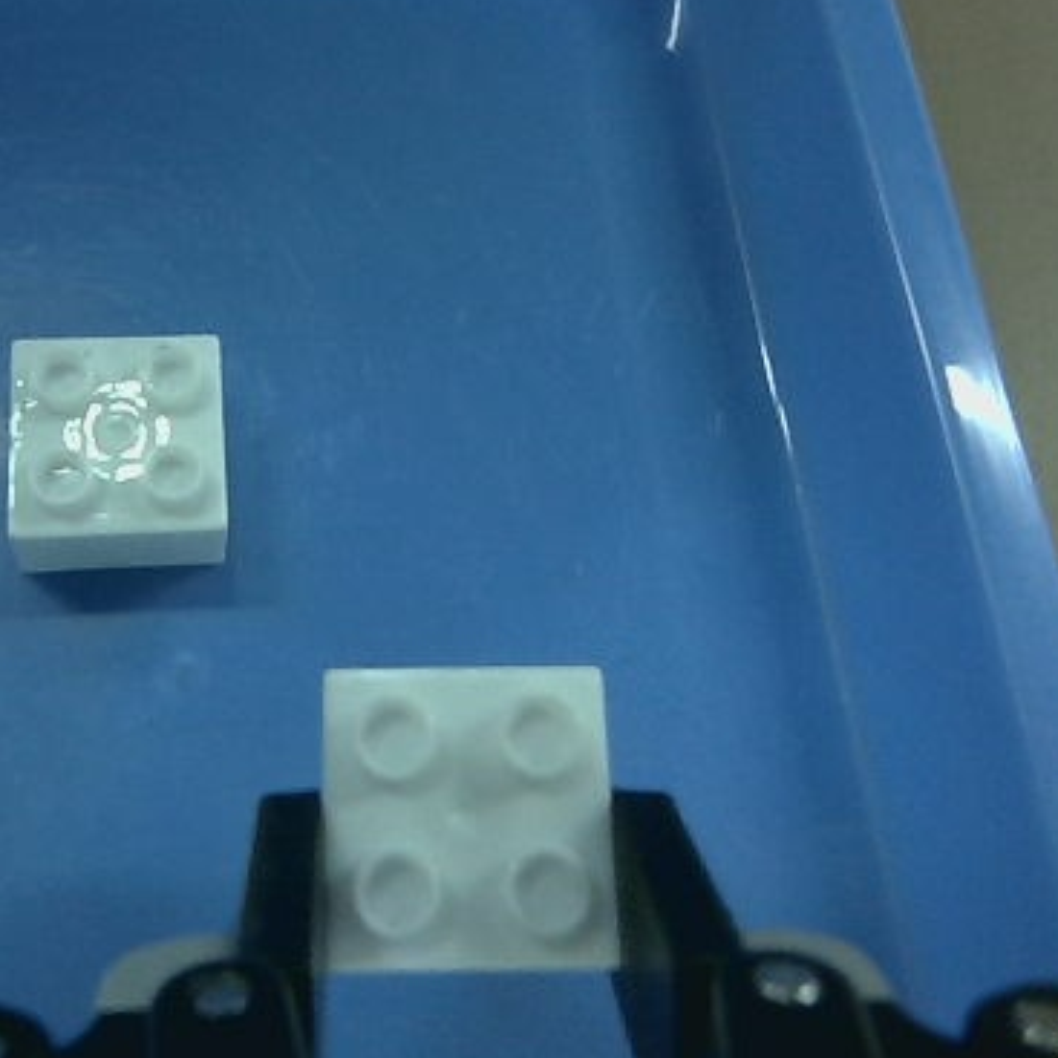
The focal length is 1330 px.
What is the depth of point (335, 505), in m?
0.22
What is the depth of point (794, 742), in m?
0.22
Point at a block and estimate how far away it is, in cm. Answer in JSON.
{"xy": [113, 419], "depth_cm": 20.2}
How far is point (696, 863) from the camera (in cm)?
13.1
